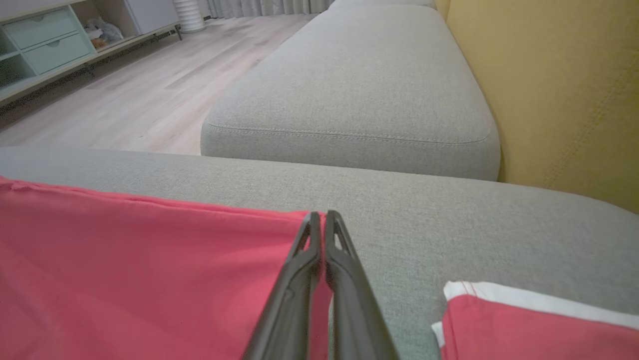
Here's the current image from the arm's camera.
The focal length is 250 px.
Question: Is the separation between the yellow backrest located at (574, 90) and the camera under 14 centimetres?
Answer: No

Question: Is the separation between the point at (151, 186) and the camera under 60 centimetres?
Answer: Yes

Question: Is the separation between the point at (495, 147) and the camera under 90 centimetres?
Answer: Yes

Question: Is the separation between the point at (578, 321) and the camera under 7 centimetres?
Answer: No

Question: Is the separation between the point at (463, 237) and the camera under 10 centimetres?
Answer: No

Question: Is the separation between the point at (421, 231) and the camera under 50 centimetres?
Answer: Yes

